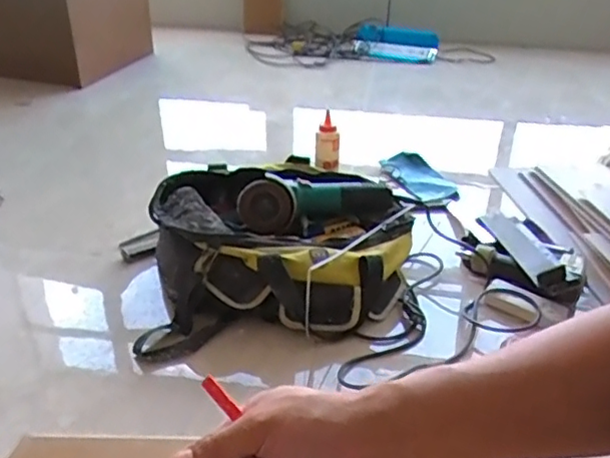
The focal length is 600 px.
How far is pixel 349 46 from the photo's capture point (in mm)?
2109

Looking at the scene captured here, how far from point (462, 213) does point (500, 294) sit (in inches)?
11.49

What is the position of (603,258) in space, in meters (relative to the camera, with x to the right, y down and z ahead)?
(0.543, 0.053, 1.080)

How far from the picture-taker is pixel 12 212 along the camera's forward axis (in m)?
1.354

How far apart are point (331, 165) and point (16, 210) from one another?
0.723m

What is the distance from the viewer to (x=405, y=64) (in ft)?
7.211

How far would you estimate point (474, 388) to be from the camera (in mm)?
379

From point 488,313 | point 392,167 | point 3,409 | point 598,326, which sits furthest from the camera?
point 392,167

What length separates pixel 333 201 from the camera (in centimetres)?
108.8

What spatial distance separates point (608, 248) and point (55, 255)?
3.449 feet

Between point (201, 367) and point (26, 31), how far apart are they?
4.641 feet

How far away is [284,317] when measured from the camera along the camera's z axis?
0.940 m

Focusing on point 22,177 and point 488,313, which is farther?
point 22,177

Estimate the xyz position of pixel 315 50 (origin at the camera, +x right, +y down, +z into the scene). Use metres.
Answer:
(0.037, -0.656, 2.187)

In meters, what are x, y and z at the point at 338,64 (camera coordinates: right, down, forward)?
(0.117, -0.581, 2.103)

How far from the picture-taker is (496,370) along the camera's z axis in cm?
38.7

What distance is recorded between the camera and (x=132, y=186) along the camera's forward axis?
1449 millimetres

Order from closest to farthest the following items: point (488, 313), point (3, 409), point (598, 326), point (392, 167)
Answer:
point (598, 326)
point (3, 409)
point (488, 313)
point (392, 167)

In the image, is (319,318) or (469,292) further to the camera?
(469,292)

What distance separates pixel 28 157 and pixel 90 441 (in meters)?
1.213

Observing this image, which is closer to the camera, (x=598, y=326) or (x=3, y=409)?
(x=598, y=326)

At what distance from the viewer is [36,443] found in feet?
1.482

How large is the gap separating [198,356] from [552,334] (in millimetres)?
642
